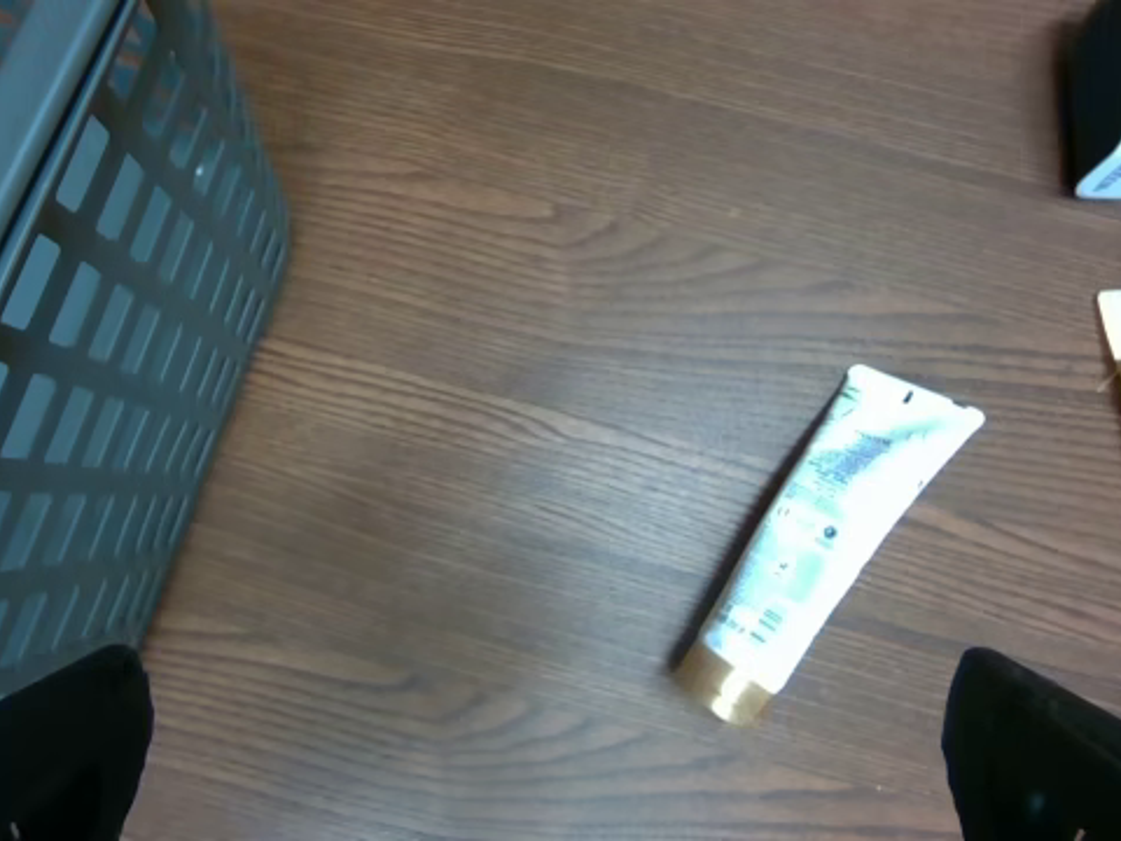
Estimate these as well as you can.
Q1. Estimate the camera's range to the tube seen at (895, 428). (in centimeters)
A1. around 41.0 centimeters

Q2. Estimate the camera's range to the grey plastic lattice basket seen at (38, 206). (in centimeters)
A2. around 19.0 centimeters

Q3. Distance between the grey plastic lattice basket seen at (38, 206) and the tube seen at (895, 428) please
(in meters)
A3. around 0.393 meters

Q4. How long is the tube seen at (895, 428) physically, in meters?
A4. around 0.210 meters

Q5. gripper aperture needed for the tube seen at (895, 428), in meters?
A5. around 0.056 meters

